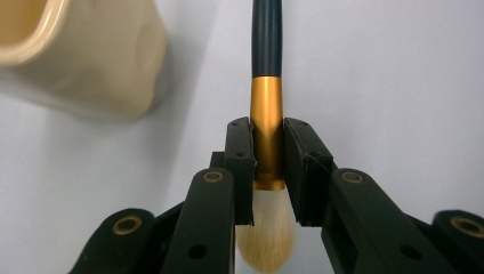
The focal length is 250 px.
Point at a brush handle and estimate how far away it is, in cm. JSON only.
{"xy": [273, 49], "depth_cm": 8.9}
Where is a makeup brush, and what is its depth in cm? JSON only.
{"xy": [264, 239], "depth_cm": 9.4}
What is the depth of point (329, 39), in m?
0.21
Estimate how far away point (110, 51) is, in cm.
10.9
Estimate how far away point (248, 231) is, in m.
0.10
